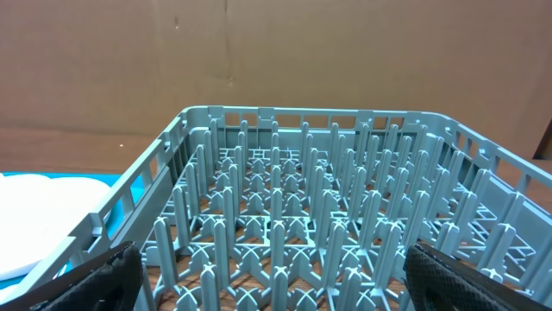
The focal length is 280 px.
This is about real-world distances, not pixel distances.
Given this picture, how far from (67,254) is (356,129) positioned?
18.32 inches

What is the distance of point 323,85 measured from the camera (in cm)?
57.5

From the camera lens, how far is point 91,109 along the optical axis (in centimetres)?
63.6

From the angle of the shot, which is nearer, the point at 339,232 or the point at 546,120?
the point at 339,232

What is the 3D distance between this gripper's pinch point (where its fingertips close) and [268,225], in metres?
0.27

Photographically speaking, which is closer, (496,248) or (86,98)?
(496,248)

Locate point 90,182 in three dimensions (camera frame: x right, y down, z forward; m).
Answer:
(-0.277, 0.043, 0.421)

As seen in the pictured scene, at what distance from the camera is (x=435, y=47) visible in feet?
1.74

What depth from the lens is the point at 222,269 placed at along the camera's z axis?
0.898ft

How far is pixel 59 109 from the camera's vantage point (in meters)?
0.64

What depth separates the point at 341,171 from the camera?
1.614 feet

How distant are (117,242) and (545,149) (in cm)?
81.5

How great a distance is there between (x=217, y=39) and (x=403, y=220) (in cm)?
46.0

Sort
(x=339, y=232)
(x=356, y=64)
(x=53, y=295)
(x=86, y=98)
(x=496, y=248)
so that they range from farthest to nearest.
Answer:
(x=86, y=98)
(x=356, y=64)
(x=496, y=248)
(x=339, y=232)
(x=53, y=295)

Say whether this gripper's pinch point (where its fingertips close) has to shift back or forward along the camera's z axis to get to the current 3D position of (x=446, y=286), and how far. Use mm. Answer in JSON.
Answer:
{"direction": "back", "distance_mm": 21}

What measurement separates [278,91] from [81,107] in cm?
45.4

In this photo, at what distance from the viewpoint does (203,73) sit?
1.908 feet

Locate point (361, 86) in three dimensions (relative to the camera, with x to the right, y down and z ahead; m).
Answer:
(0.180, -0.137, 0.570)

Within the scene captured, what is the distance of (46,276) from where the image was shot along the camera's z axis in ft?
0.60

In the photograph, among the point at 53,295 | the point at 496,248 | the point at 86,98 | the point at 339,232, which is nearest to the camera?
the point at 53,295

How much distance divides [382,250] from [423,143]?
13.77 inches

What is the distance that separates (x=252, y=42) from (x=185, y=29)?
13.5 centimetres

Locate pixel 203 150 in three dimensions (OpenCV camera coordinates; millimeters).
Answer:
(-108, -5, 431)

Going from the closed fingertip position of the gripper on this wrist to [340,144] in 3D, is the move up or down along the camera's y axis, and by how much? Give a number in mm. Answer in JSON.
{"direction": "up", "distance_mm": 52}

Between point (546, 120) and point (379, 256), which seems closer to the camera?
point (379, 256)

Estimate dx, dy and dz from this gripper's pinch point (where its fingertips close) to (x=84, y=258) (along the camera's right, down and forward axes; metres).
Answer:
(-0.150, 0.048, 0.125)

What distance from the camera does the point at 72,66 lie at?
0.60 m
